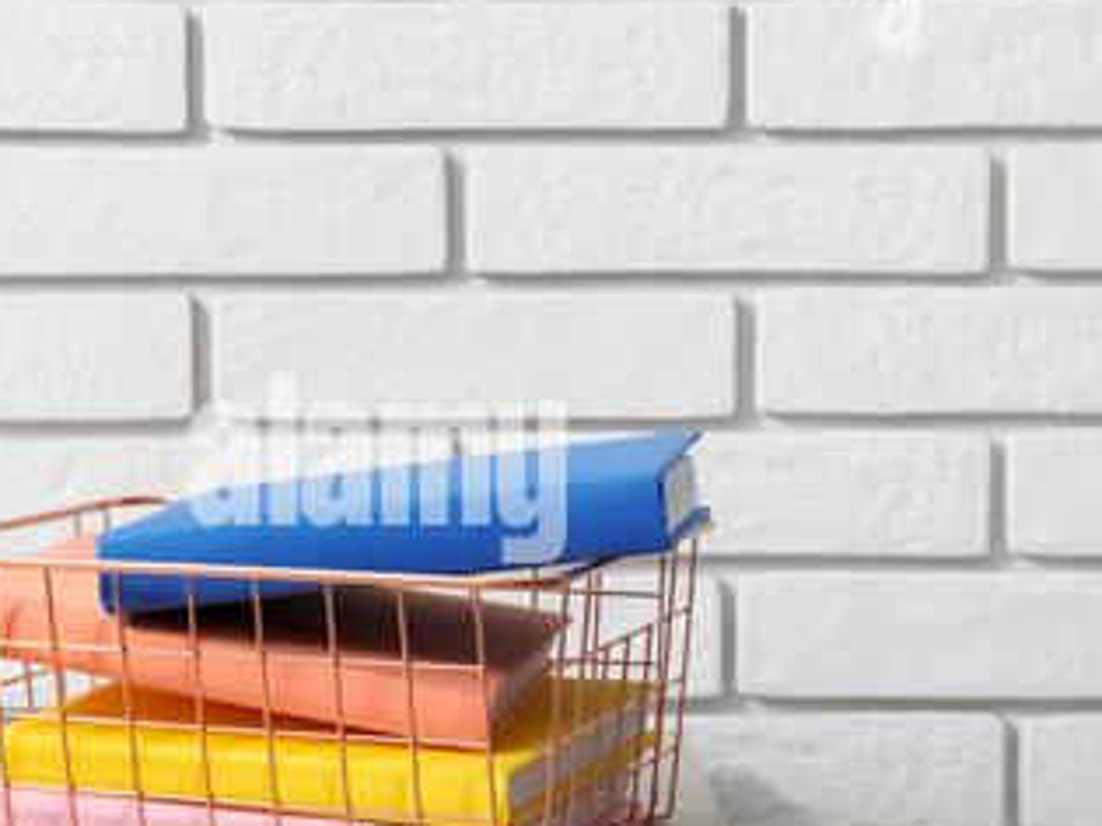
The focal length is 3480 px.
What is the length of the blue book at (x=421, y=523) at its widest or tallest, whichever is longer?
approx. 22.7 centimeters
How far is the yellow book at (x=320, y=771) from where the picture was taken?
approx. 135.6 centimeters
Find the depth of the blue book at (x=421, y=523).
approx. 133.3 centimeters
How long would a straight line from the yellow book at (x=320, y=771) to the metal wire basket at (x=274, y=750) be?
approx. 2.3 centimeters
